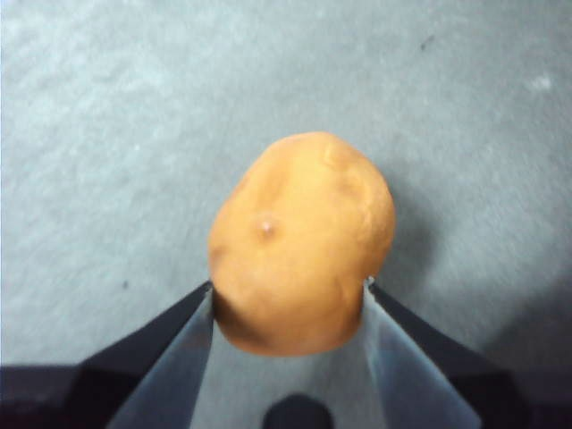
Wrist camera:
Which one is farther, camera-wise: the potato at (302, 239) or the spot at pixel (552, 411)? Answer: The farther one is the potato at (302, 239).
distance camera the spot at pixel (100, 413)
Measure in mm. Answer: 64 millimetres or so.
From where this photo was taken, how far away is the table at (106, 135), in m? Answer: Maybe 0.260 metres.
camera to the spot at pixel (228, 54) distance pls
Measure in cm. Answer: About 27.7 centimetres from the camera.
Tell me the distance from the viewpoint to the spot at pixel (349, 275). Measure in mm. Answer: It's about 118 millimetres away.
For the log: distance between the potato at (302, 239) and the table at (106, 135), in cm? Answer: They're about 19.8 centimetres apart.
